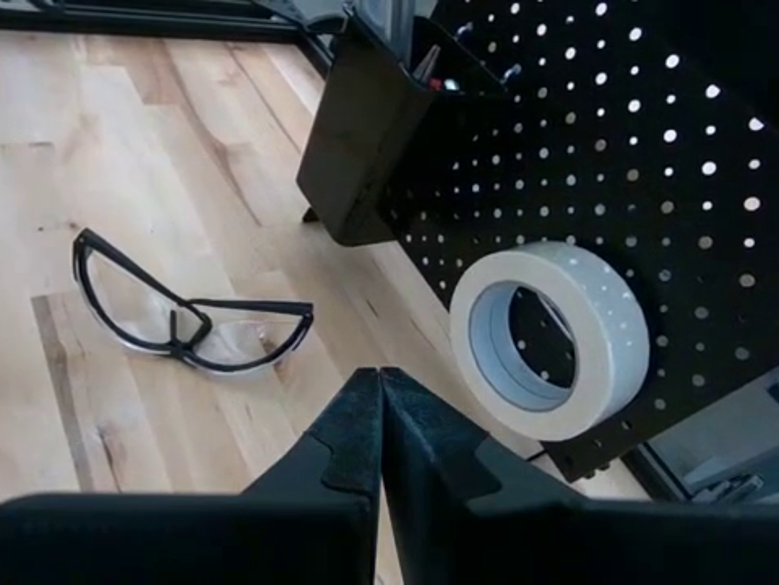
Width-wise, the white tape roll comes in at 11.5 cm.
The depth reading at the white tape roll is 30.2 cm.
